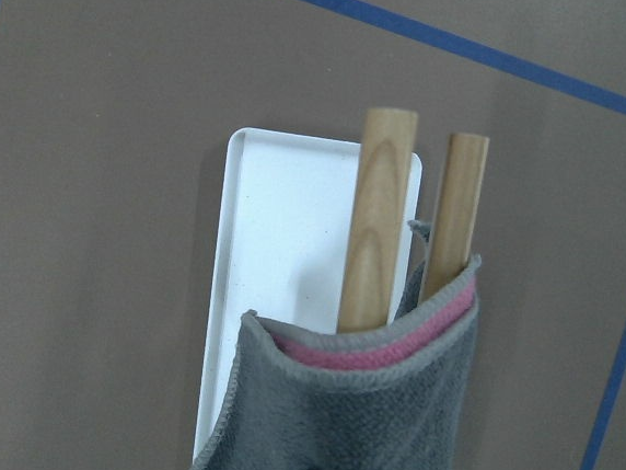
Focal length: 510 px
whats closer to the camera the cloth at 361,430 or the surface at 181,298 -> The cloth at 361,430 is closest.
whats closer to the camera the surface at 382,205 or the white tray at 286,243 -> The surface at 382,205 is closest.
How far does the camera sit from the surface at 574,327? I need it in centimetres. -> Around 32.0 centimetres.
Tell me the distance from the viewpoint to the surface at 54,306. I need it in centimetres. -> Somewhere near 25.9 centimetres.
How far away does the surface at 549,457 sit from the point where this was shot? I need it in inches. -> I'd say 12.9 inches.
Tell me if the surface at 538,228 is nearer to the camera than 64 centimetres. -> Yes
